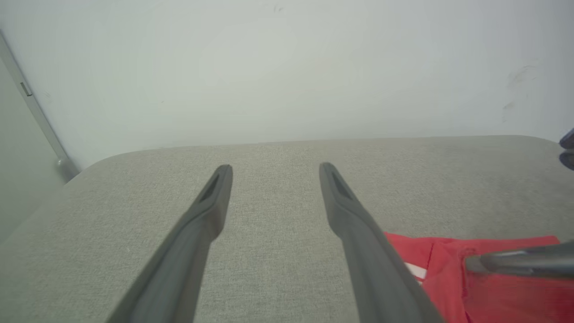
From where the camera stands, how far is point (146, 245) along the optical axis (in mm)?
249

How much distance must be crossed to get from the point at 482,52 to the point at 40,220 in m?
1.016

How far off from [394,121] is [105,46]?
804mm

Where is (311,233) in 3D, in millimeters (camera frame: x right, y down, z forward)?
(32, 95, 261)

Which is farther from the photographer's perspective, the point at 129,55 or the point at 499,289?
the point at 129,55

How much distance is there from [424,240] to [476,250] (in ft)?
0.177

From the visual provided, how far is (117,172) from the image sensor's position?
0.388 m

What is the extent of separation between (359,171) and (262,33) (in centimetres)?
39.9

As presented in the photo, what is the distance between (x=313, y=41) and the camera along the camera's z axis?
0.544 m

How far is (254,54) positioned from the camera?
0.550 m

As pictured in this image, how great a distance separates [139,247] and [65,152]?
0.681 m

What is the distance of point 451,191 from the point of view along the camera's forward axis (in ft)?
1.051

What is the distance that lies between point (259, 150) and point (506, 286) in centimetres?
39.0

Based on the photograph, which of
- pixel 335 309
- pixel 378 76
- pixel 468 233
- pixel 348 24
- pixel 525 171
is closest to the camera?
pixel 335 309

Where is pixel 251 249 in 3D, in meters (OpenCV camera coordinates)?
(-0.038, 0.107, 0.244)

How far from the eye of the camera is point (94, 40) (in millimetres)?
508

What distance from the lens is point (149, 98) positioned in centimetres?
59.1

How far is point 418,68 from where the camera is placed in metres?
0.596

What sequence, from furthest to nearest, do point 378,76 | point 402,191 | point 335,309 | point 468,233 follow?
point 378,76 → point 402,191 → point 468,233 → point 335,309

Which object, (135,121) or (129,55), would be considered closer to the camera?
(129,55)

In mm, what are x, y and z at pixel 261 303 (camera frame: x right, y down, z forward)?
(-22, 138, 199)

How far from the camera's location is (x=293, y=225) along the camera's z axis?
0.891 ft

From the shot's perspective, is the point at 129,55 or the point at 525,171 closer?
the point at 525,171
